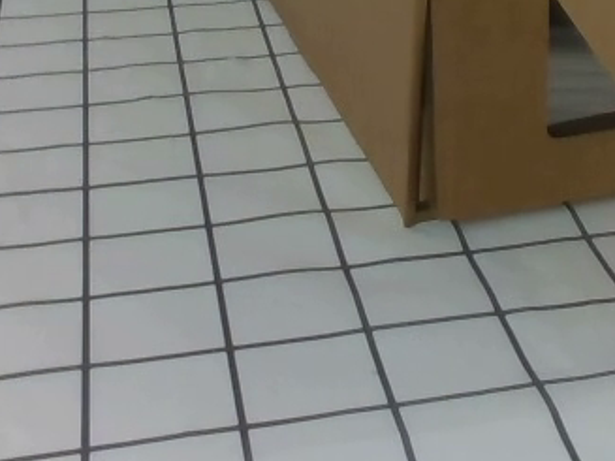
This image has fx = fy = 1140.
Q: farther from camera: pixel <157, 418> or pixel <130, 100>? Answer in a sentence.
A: Seen from the camera, of pixel <157, 418> and pixel <130, 100> the further one is pixel <130, 100>.
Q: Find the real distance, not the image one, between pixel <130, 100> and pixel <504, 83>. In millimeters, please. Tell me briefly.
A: Straight-line distance, pixel <130, 100> to pixel <504, 83>: 199 millimetres.
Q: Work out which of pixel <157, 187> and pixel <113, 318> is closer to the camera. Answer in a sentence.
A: Between pixel <157, 187> and pixel <113, 318>, the one more in the foreground is pixel <113, 318>.
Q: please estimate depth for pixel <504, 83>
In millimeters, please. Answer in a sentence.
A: Along the camera's viewing axis, pixel <504, 83> is 417 millimetres out.
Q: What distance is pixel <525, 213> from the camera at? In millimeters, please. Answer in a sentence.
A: From the viewpoint of this photo, pixel <525, 213> is 453 millimetres away.
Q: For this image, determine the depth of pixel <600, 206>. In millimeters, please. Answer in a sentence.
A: By my estimate, pixel <600, 206> is 456 millimetres from the camera.
